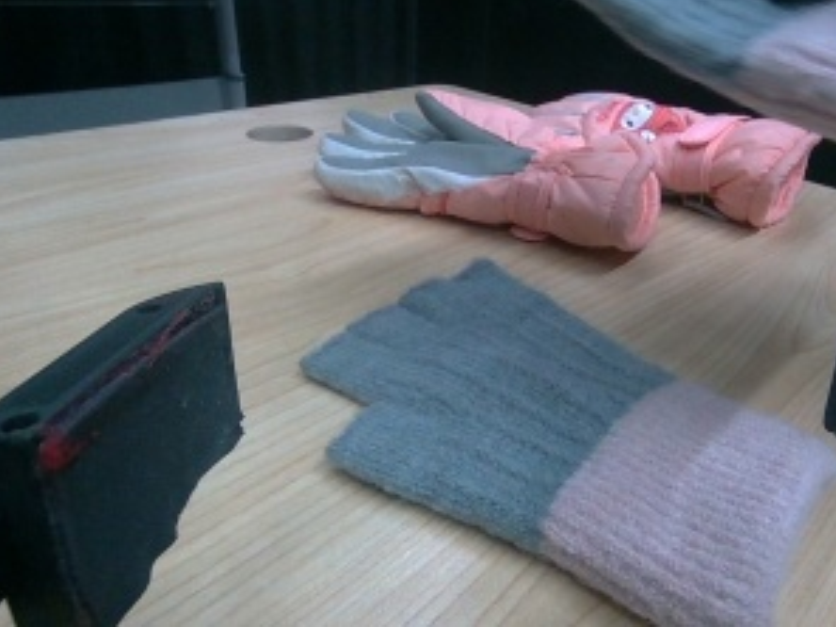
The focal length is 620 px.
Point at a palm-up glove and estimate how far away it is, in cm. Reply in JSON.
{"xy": [580, 193], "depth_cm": 29.2}
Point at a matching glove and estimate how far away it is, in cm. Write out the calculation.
Location: (521, 427)
Opposite edges: (345, 332), (792, 549)
Size in the image = sqrt((792 - 345)^2 + (549 - 332)^2) = 497 px
Actual size ≈ 15.5 cm
Depth = focal length * actual size / size in the image = 620 * 15.5 / 497 = 19.3 cm
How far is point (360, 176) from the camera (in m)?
0.336
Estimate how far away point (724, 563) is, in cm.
13.5
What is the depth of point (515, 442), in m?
0.176
